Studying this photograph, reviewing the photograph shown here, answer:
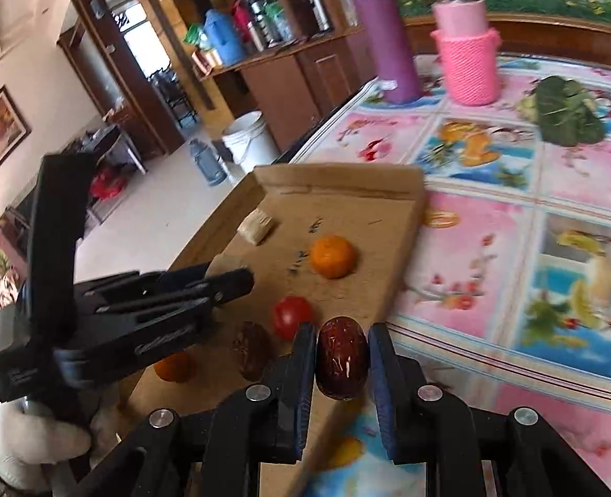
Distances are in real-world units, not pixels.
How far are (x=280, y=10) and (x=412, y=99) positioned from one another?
54.21 inches

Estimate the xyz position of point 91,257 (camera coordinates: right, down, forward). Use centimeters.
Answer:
(-203.4, 8.5, 253.1)

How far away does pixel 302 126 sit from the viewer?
161.2 cm

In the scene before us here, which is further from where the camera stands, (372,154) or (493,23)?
(493,23)

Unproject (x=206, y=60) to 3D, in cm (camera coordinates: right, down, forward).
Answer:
(-64.5, -115.6, 166.4)

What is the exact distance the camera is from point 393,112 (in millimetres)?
416

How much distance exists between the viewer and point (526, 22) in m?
0.69

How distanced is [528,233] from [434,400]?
0.668 feet

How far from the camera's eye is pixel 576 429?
10.7cm

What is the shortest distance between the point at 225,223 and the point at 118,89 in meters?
3.79

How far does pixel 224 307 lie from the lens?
0.913 feet

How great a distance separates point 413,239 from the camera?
23.8 cm

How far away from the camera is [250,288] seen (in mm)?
228

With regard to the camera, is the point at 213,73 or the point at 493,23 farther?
the point at 213,73

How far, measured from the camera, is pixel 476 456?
0.05 m

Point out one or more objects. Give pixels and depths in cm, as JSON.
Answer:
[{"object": "dark red date", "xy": [342, 357], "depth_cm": 10.8}]

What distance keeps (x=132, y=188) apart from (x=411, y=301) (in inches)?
146.94

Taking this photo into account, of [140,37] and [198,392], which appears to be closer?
[198,392]
